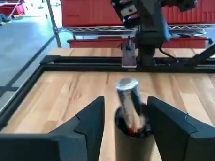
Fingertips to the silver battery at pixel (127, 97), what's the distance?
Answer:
1.0 cm
